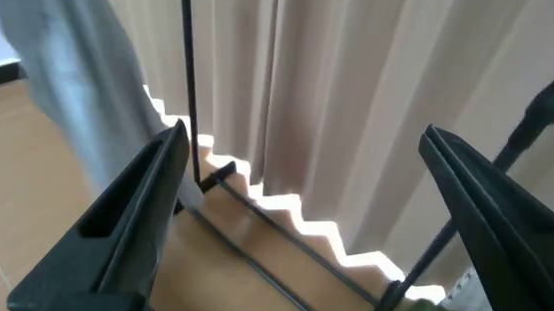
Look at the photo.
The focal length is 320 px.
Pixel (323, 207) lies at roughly 107.7 centimetres from the camera.
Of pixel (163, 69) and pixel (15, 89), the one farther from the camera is pixel (15, 89).
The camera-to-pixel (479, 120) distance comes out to 65.6 centimetres.
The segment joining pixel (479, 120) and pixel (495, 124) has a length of 3.0 centimetres.
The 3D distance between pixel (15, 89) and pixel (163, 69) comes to 86.4 centimetres.
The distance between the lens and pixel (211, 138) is 127.1 centimetres.
